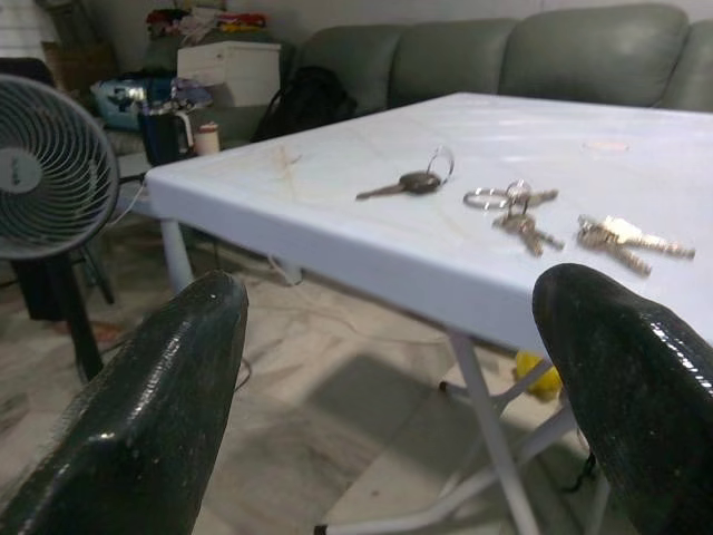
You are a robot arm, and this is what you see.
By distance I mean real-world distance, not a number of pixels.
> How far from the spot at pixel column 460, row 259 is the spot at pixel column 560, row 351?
7.6 inches
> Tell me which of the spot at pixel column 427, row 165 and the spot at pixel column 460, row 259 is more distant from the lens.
The spot at pixel column 427, row 165
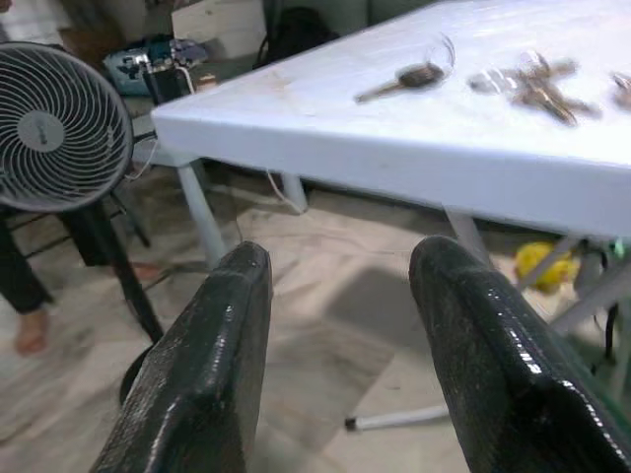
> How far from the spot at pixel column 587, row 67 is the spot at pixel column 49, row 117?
28.2 inches
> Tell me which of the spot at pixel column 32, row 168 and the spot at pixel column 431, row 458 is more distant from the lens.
The spot at pixel column 431, row 458
